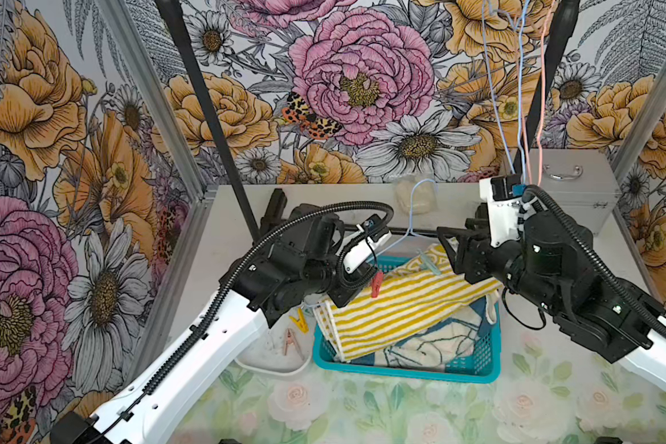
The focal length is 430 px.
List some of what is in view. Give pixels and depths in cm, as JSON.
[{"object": "pink clothespin on blue towel", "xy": [290, 337], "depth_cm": 93.3}]
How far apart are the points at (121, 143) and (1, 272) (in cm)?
38.0
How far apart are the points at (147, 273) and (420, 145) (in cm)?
74.8
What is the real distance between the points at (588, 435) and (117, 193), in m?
1.061
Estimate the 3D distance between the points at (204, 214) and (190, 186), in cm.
10.2
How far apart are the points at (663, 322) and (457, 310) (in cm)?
43.2
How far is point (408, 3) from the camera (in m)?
0.893
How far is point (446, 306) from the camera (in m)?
0.835
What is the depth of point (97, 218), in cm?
84.5
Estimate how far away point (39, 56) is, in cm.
70.3
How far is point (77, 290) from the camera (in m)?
0.791
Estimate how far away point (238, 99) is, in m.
1.061
